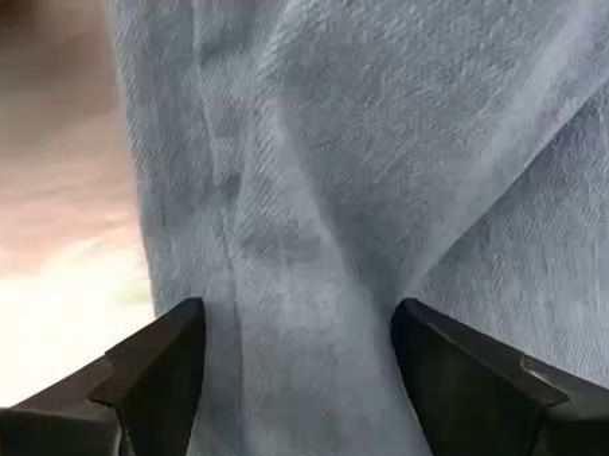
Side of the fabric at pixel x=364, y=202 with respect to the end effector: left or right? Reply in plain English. Relative to my fingers, the fabric at pixel x=364, y=202 is on my right.
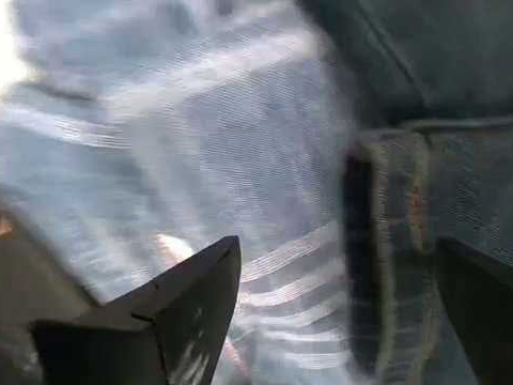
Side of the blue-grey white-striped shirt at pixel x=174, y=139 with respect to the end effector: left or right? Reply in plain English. Relative to my fingers, the blue-grey white-striped shirt at pixel x=174, y=139 is on my left.
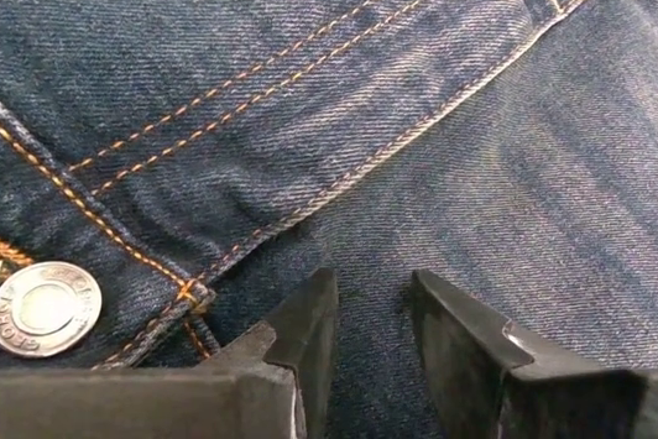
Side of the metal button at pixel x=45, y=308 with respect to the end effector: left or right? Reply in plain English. Relative to my fingers, the metal button at pixel x=45, y=308 is on my left.
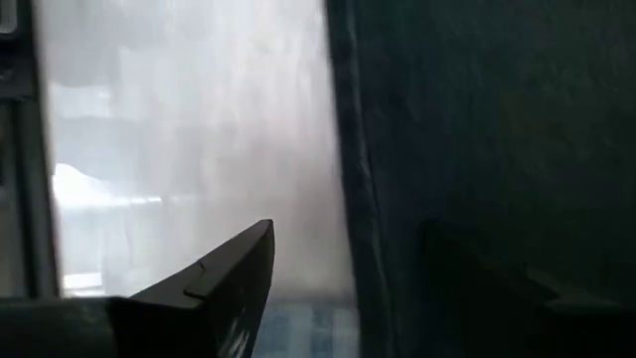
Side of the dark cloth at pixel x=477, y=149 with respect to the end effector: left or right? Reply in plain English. Relative to my fingers, the dark cloth at pixel x=477, y=149 is on my right.
